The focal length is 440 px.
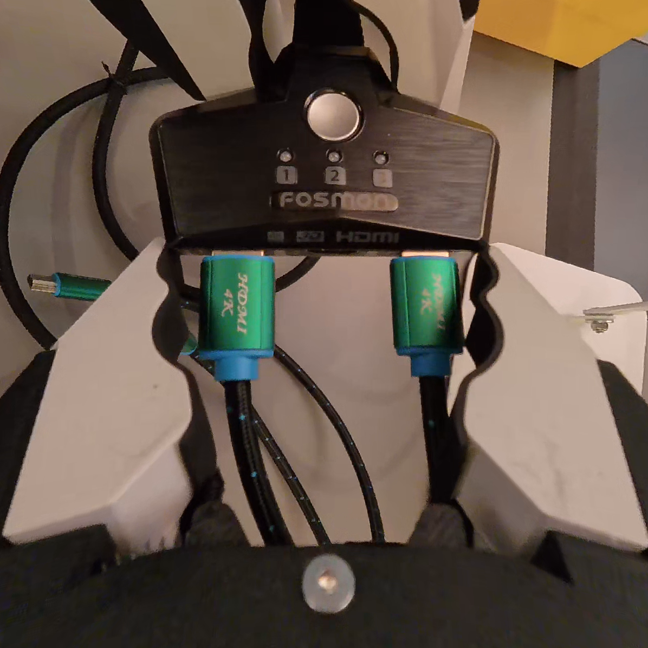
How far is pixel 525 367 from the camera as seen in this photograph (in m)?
0.085

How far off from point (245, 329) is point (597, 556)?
3.22 inches

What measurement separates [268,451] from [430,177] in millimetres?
210

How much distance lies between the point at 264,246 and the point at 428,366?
2.14 inches

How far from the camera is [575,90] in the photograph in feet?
1.161

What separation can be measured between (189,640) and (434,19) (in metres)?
0.131

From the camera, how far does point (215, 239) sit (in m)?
0.114

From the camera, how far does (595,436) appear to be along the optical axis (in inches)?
2.88

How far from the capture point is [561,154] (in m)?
0.347

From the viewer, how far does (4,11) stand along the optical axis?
0.810 ft

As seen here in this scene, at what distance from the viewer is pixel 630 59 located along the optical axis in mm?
370

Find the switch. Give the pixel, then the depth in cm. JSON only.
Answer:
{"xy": [324, 191], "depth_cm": 11.4}

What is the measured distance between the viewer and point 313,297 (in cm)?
29.1

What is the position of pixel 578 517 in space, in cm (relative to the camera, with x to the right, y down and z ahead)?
(3.5, 2.6, 6.3)

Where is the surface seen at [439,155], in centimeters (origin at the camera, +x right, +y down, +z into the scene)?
(3.3, -4.8, 11.9)
